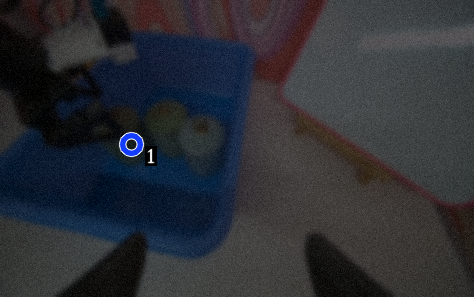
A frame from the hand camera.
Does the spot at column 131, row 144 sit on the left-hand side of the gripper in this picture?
yes

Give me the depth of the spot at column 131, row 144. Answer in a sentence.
The depth is 29.9 cm.

